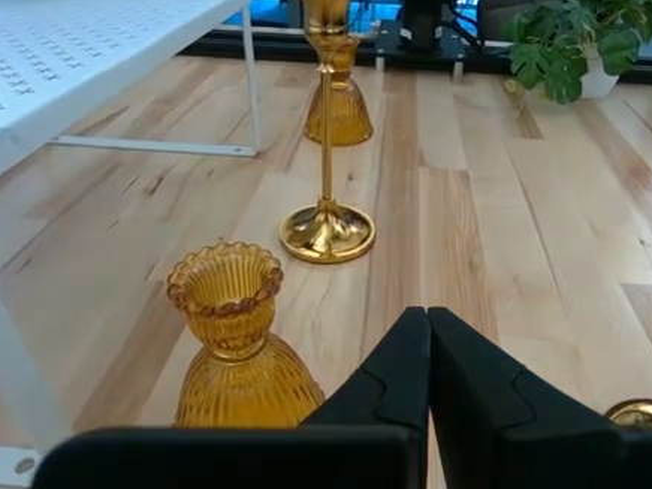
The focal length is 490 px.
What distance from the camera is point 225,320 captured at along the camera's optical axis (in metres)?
0.170

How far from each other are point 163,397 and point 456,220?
24.0 centimetres

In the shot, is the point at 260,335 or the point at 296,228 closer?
the point at 260,335

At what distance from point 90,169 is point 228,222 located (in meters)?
0.156

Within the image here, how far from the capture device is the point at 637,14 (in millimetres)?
536

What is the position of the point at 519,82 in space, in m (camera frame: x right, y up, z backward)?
(0.228, 0.191, -0.549)

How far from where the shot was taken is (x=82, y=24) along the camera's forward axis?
0.285 m

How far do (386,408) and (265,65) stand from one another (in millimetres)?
704

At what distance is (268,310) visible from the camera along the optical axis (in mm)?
180

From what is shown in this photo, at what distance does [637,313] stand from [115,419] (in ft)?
0.992

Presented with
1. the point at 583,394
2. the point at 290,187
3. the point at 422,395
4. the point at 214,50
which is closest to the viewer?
the point at 422,395

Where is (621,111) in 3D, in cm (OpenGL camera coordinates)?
(37.2, 16.8, -57.0)

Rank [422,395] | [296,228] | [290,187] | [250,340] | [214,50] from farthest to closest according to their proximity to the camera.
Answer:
[214,50], [290,187], [296,228], [250,340], [422,395]

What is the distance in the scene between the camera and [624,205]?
388mm

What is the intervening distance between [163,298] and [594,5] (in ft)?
1.919

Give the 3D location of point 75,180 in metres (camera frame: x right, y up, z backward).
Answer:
(-0.208, 0.054, -0.434)

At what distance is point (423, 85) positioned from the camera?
25.07 inches

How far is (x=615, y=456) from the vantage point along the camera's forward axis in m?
0.033

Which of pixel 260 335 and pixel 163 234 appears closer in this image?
pixel 260 335

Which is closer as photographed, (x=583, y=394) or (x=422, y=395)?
(x=422, y=395)

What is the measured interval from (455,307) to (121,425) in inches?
7.52

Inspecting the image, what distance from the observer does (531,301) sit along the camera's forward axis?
0.975 ft

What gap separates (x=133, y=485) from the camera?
0.038 meters
